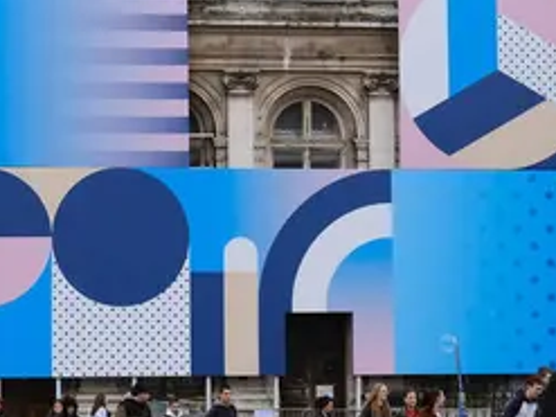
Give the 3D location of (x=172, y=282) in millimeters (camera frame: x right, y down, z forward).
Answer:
(-2268, 1594, 50238)

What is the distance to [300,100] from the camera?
52716 millimetres

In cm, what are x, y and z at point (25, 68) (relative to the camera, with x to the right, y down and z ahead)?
(-541, -300, 5006)

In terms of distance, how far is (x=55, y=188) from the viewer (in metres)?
49.9

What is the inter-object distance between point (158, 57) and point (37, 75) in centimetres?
268

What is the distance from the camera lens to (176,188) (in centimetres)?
5031

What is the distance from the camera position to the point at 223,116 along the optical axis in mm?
52007

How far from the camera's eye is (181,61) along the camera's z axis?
50734mm

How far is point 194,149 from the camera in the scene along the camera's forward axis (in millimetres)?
52243

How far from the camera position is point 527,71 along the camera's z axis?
171 feet

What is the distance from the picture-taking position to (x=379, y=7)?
52.6m

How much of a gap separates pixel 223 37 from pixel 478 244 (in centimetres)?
723

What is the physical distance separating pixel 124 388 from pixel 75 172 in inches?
192

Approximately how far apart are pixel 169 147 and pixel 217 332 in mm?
4106

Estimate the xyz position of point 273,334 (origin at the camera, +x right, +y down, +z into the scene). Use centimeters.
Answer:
(-10, 273, 5086)

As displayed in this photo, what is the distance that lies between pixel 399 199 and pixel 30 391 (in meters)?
9.07

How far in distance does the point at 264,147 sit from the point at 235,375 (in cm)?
517

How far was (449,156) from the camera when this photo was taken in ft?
171
